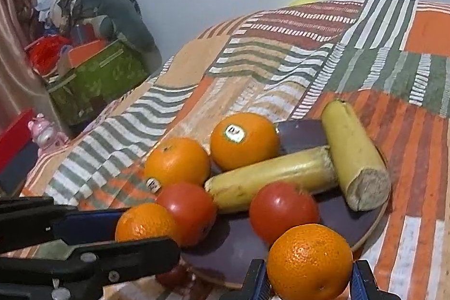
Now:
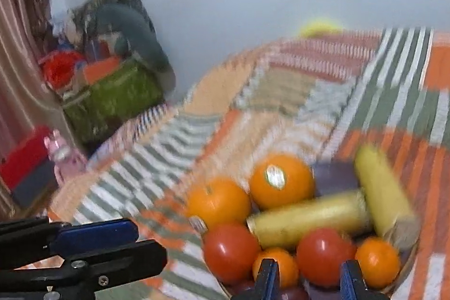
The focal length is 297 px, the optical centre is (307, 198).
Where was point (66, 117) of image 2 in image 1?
[52, 101]
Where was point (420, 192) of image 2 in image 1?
[395, 152]
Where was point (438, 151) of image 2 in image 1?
[418, 112]
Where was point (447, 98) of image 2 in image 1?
[429, 60]
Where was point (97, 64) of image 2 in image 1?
[82, 47]
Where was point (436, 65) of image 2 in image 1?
[419, 29]
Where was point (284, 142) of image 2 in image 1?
[255, 106]
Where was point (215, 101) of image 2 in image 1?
[190, 71]
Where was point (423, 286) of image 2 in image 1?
[395, 250]
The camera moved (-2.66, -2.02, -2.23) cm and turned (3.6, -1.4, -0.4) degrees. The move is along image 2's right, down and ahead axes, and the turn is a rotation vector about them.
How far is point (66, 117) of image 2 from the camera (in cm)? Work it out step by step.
In image 1: (52, 101)
Lens distortion: too large to triangulate
Depth by eye ≈ 121.7 cm
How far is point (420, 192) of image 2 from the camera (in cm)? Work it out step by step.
In image 1: (395, 152)
Lens distortion: too large to triangulate
Depth by eye ≈ 29.5 cm
